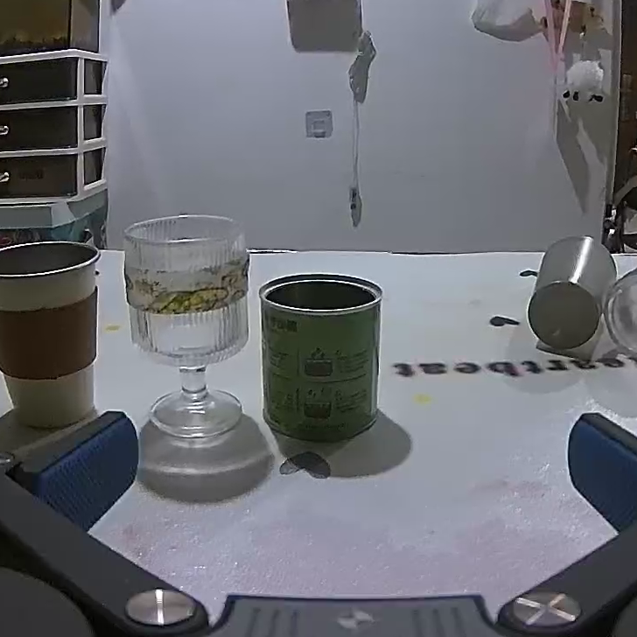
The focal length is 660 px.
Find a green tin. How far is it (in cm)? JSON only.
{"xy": [318, 320], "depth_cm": 34.9}
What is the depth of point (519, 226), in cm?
137.3
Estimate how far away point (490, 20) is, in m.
1.257
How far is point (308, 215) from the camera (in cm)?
135.4
